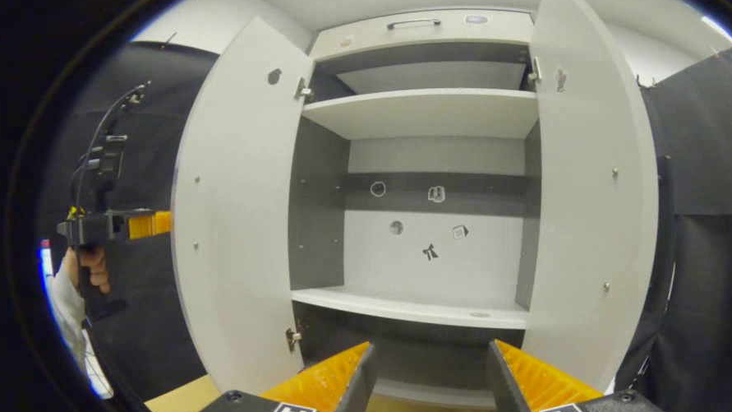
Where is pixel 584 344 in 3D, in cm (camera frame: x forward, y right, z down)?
(13.1, 17.4, 12.5)

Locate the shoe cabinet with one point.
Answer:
(412, 304)

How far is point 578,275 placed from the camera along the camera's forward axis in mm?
179

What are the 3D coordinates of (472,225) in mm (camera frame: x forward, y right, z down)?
(618, 265, 52)

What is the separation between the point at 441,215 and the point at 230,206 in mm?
491

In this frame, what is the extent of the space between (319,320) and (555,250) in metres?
0.556

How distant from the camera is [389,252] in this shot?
709mm

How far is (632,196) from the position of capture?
0.103 meters

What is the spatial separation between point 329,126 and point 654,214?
0.631 metres

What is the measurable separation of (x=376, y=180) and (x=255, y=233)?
0.381m

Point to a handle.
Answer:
(413,23)

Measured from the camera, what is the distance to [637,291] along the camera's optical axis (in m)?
0.085

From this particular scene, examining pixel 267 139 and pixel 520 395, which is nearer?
pixel 520 395

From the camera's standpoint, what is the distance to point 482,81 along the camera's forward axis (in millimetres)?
555

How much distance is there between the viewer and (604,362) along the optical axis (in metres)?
0.092

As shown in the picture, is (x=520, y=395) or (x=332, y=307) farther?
(x=332, y=307)

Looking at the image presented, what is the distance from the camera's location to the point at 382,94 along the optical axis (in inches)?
17.57

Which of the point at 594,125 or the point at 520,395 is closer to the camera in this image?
the point at 520,395

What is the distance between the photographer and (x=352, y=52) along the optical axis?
0.493 metres
